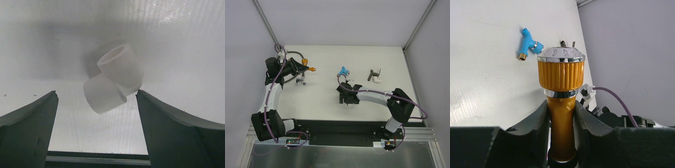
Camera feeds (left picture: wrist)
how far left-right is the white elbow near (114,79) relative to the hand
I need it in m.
Right: 0.015 m.
